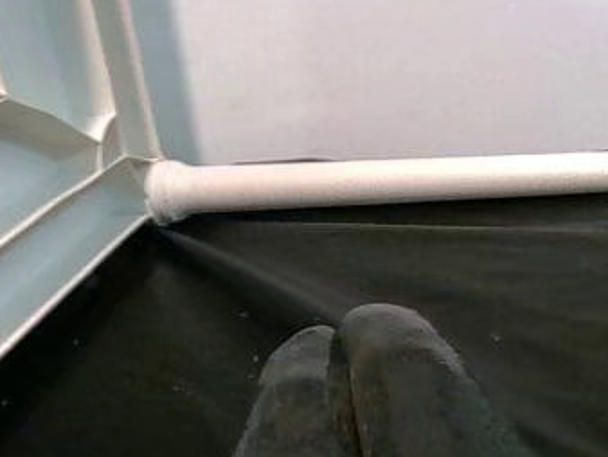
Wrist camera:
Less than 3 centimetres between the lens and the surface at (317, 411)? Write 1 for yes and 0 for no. 0
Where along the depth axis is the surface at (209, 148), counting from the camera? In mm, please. Roughly 643 millimetres.
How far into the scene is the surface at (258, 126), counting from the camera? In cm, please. Roughly 63.7 centimetres.
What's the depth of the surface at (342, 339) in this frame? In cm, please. It's 7.8 centimetres away.
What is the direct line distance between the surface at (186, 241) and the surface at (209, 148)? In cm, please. 15.7 centimetres or so.
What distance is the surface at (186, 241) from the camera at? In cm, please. About 50.8 centimetres.
